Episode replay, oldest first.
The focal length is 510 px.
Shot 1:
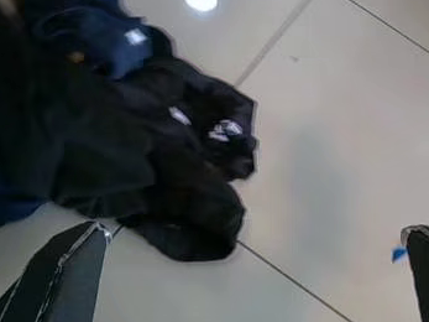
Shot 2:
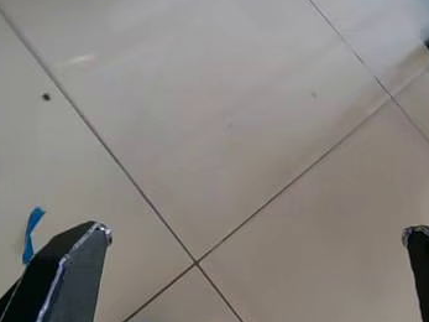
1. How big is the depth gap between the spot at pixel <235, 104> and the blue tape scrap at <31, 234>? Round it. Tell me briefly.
24 cm.
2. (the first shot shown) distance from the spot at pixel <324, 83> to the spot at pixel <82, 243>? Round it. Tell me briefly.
Just about 93 cm.
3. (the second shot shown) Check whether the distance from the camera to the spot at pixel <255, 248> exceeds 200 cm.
no
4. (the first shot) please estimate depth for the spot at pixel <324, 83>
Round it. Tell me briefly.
Approximately 98 cm.
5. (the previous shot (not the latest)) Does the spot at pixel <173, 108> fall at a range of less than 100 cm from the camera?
yes
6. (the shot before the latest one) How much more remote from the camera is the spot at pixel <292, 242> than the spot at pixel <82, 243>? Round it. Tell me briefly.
by 75 cm
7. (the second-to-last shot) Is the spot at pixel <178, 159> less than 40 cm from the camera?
no
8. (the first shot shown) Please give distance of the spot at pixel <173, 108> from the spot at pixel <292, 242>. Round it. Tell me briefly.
Roughly 30 cm in a straight line.
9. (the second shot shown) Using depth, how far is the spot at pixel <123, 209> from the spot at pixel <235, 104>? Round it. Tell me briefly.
It's about 32 cm.
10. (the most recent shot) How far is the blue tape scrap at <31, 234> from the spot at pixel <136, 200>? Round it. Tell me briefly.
Somewhere around 17 cm.
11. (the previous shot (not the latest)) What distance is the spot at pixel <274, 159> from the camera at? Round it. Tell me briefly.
About 90 cm.
